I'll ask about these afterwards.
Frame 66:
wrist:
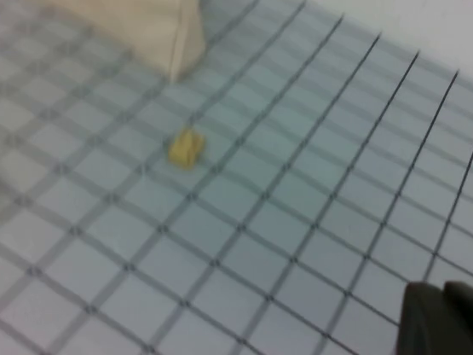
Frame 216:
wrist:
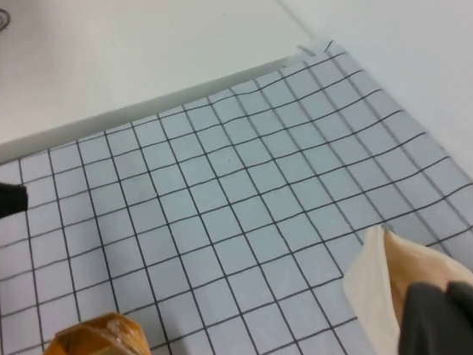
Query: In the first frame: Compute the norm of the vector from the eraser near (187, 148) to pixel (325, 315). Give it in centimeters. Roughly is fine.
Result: Roughly 17 centimeters.
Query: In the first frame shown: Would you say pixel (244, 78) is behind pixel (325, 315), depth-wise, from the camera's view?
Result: yes
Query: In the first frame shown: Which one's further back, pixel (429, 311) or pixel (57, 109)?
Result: My answer is pixel (57, 109).
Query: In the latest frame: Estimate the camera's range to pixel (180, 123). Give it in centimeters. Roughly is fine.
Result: About 78 centimeters from the camera.
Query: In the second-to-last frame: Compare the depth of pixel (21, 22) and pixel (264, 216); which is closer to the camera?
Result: Pixel (264, 216) is closer.
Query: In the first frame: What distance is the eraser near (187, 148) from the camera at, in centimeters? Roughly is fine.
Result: I'd say 42 centimeters.
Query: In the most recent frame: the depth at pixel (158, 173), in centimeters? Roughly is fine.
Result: Looks like 70 centimeters.
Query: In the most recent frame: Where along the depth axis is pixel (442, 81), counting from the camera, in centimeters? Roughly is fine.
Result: Somewhere near 67 centimeters.
